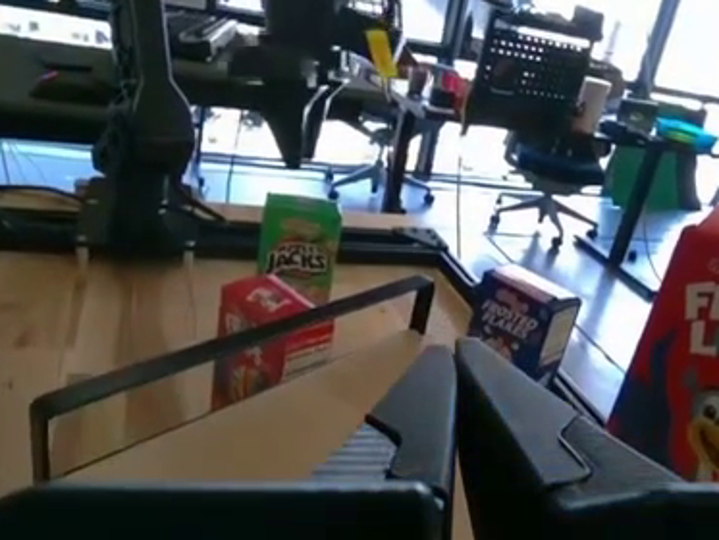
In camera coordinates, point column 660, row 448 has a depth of 21.1 centimetres.
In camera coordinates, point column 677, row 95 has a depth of 450.6 centimetres.
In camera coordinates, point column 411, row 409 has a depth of 7.6 centimetres.
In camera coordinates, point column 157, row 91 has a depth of 63.5 centimetres.
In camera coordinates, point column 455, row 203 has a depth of 362.0 centimetres.
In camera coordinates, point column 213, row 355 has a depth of 24.1 centimetres.
